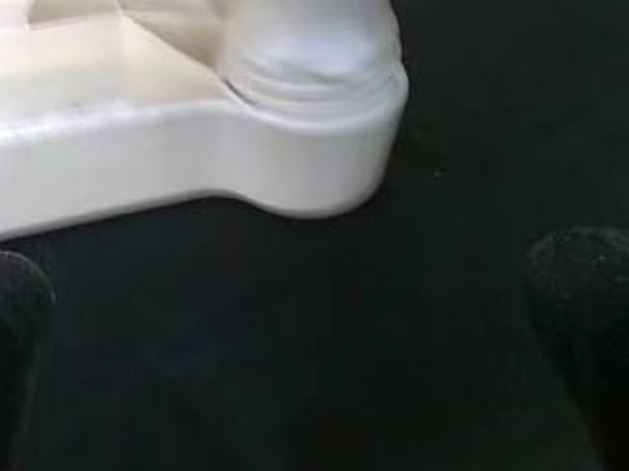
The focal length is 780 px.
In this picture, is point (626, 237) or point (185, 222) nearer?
point (626, 237)

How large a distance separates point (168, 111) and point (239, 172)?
0.030m

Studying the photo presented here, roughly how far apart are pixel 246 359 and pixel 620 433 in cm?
12.8

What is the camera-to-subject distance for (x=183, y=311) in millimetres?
207

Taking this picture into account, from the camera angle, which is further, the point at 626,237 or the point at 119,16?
the point at 119,16

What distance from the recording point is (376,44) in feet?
0.634

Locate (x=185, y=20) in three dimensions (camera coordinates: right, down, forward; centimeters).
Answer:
(-3.7, -6.2, 21.6)

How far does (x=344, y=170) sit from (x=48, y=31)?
0.093 meters

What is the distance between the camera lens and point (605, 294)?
87mm

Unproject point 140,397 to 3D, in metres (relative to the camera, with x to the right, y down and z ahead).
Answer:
(-0.043, 0.040, 0.189)

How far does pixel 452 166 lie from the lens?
0.256 metres

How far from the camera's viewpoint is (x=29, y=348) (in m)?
0.086

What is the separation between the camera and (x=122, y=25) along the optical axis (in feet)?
0.702

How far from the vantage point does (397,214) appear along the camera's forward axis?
0.787 ft

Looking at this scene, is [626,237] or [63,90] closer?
[626,237]

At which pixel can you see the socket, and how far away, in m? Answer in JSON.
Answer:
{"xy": [313, 98], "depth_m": 0.197}

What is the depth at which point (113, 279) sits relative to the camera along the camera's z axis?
0.208 meters

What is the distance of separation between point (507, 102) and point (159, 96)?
0.132 metres
